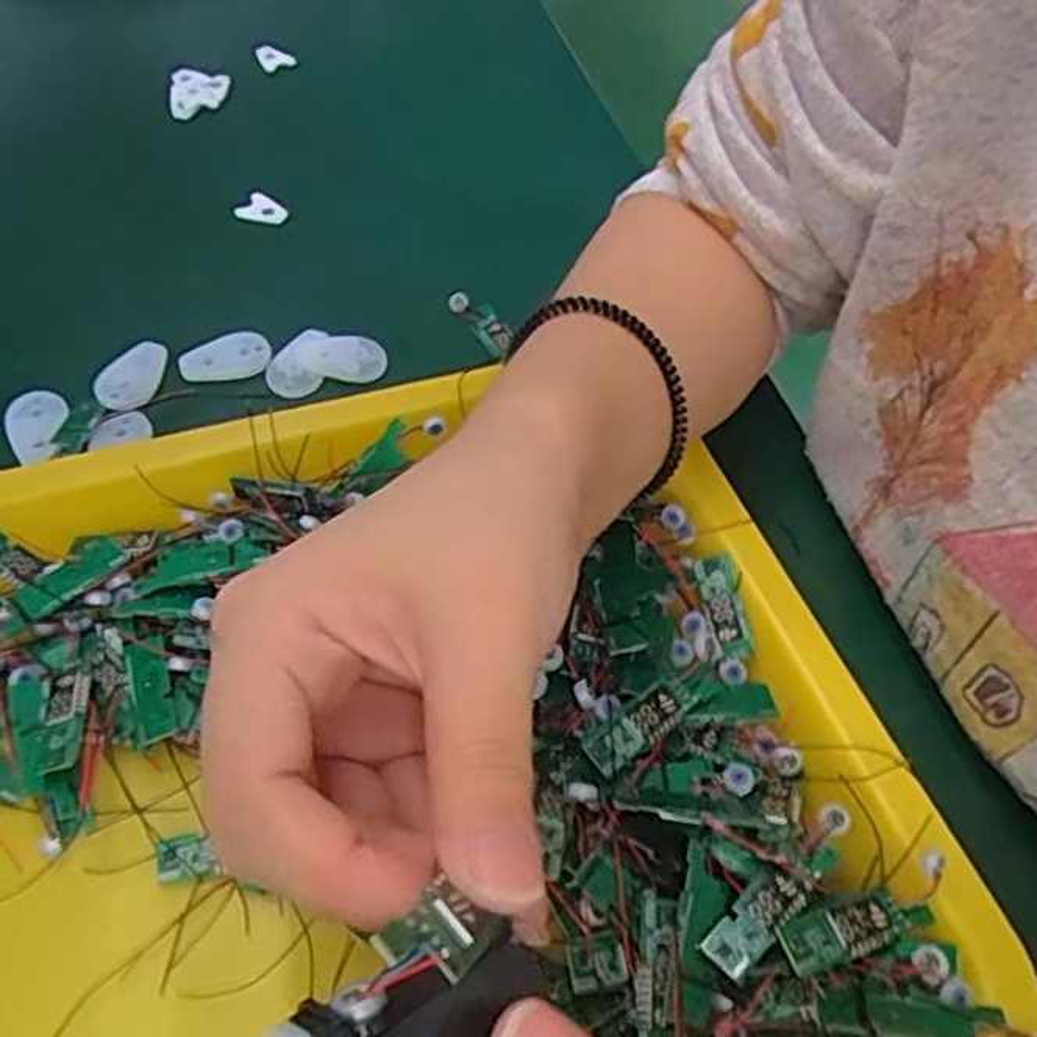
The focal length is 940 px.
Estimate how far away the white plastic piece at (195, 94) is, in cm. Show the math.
Edge pixels: (167, 90), (229, 90)
Physical size ≈ 3.3 cm
Apparent size = 229 - 167 = 62 px
Depth = focal length · physical size / apparent size = 940 · 3.3 / 62 = 50.0 cm
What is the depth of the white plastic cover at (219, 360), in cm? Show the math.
Edge pixels: (179, 373), (271, 345)
Physical size ≈ 3.9 cm
Apparent size = √((271 - 179)² + (373 - 345)²) = 96 px
Depth = focal length · physical size / apparent size = 940 · 3.9 / 96 = 38.2 cm
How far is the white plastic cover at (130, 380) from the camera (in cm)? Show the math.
Edge pixels: (98, 402), (168, 350)
Physical size ≈ 3.4 cm
Apparent size = √((168 - 98)² + (402 - 350)²) = 87 px
Depth = focal length · physical size / apparent size = 940 · 3.4 / 87 = 36.7 cm
